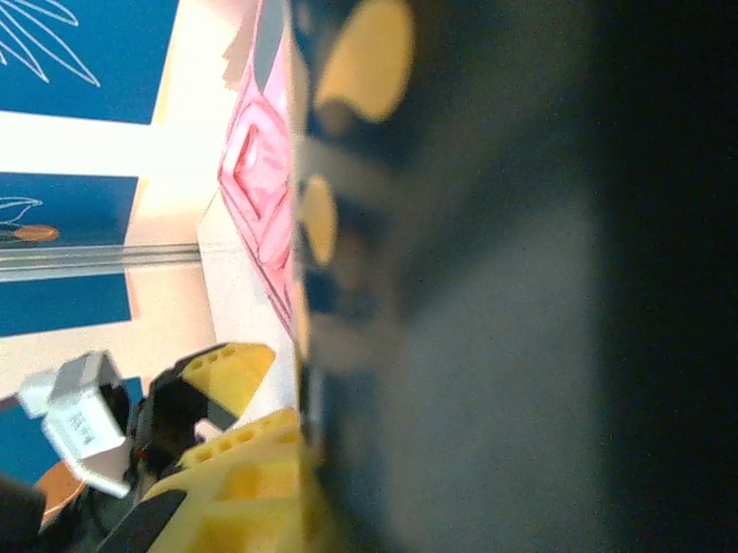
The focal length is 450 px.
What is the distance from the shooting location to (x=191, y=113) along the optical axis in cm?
56.9

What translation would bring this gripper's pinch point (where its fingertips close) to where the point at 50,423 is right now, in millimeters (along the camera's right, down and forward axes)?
(-163, 41, 135)

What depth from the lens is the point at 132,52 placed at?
460mm

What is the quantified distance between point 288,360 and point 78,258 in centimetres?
51.8

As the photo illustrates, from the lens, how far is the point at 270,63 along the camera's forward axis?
0.404 m

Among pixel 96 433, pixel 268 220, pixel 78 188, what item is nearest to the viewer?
pixel 96 433

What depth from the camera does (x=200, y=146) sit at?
2.089 feet

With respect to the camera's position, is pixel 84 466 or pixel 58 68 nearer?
pixel 84 466

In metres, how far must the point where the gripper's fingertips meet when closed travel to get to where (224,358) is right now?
0.256

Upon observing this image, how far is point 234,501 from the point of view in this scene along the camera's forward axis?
2.37 inches

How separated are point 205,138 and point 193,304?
414mm

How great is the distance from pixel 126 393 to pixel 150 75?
379mm

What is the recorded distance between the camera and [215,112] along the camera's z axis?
57.6cm

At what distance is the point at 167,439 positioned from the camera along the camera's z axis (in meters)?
0.288

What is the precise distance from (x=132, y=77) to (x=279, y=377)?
402mm

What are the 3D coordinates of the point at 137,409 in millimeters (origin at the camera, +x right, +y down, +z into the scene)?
(-157, 91, 309)

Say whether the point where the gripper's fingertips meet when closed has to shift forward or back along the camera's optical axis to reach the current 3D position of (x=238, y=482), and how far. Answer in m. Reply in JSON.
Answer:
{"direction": "back", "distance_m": 0.029}

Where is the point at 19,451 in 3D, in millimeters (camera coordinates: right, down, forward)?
(-551, 277, 711)

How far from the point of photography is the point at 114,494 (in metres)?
0.265

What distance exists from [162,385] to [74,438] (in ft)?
0.270

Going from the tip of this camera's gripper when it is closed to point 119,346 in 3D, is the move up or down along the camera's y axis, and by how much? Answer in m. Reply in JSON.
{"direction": "down", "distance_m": 0.095}

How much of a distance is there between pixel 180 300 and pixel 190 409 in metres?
0.643

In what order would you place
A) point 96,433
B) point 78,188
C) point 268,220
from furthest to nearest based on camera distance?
1. point 78,188
2. point 268,220
3. point 96,433

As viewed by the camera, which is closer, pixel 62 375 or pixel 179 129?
pixel 62 375

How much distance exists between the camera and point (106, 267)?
862 millimetres

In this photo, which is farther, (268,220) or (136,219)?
(136,219)

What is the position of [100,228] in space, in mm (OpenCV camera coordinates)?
(-463, -83, 782)
